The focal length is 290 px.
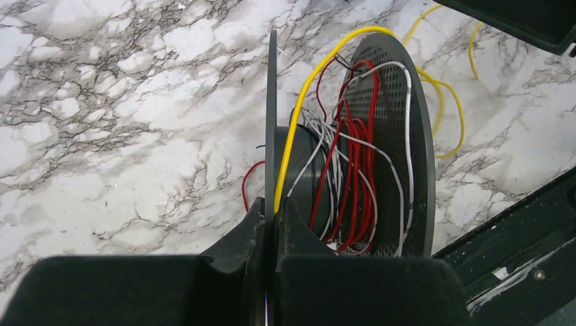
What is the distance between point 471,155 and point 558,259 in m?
0.159

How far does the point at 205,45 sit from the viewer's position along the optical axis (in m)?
0.339

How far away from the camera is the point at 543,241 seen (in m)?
0.347

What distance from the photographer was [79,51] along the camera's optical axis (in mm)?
333

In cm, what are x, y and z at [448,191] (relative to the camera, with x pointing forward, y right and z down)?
(34.5, 18.6, 2.9)

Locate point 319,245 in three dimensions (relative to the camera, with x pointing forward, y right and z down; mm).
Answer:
(85, 8, 23)

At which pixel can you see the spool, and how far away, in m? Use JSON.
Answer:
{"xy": [422, 163], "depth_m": 0.118}

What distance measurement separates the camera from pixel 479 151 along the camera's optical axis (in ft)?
1.142

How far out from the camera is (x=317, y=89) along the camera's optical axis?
13.36 inches

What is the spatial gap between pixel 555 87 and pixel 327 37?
284mm

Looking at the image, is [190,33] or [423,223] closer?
[423,223]

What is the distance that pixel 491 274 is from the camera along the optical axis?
1.129 ft

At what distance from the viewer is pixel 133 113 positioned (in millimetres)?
333

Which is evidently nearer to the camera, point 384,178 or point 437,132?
point 384,178

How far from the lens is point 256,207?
4.92 inches

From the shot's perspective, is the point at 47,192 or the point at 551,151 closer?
the point at 47,192

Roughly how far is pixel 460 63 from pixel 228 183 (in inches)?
12.23

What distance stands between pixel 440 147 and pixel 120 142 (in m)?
0.370
